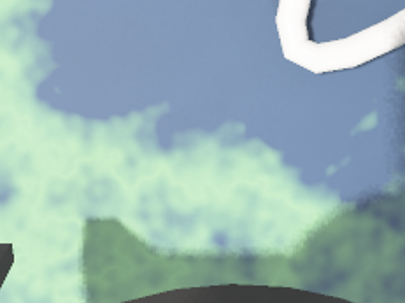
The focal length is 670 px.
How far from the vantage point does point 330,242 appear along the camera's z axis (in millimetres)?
151

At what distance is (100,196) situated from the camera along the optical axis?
0.510 ft

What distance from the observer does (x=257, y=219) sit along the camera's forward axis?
0.499 feet

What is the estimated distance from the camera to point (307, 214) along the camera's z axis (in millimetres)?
151

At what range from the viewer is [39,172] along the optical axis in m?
0.16

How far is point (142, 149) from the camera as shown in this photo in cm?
15.4

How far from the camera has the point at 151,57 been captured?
0.498 feet

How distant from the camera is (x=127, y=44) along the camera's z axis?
0.499 ft

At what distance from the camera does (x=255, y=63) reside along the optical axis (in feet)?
0.49
